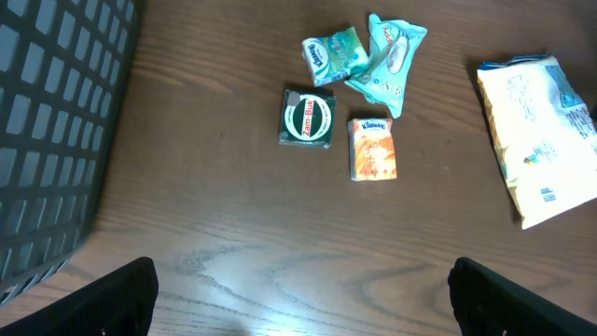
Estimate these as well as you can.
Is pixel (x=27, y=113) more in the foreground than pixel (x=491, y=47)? yep
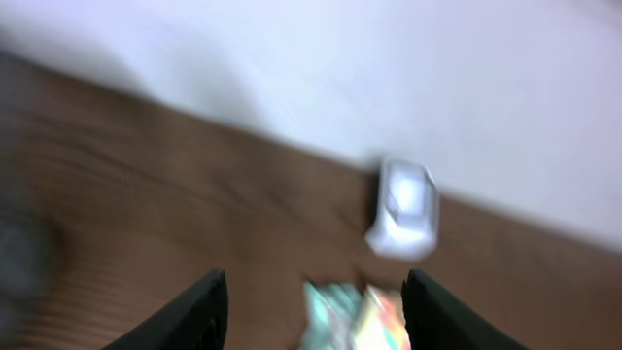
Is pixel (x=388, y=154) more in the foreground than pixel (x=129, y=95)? nope
